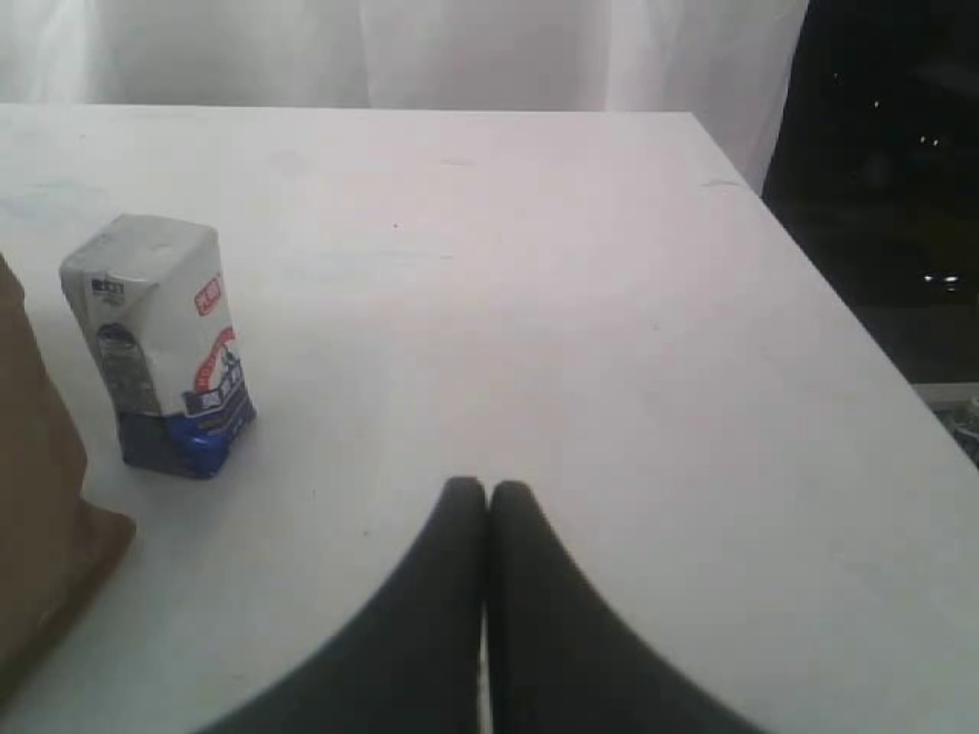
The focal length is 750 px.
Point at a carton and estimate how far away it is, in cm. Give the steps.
Location: (161, 344)
Edges: (129, 215), (185, 477)
Size in the image = sqrt((185 - 129)**2 + (477 - 215)**2) = 268 px
Real size ~ 11.6 cm
Distance from the camera = focal length * real size / size in the image = 750 * 11.6 / 268 = 32.5 cm
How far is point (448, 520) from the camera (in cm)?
9.9
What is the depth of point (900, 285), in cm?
197.0
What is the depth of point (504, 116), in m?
0.73
